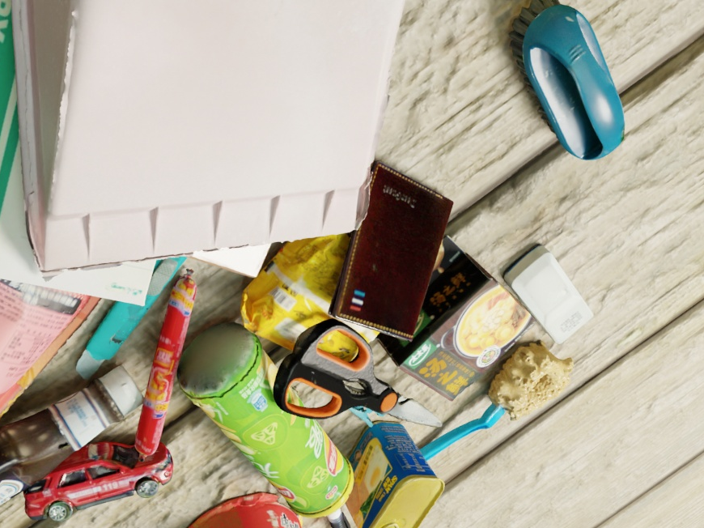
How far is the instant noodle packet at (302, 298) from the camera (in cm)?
59.7
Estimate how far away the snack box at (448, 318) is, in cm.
67.3
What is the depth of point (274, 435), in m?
0.603
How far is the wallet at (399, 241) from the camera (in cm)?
57.7
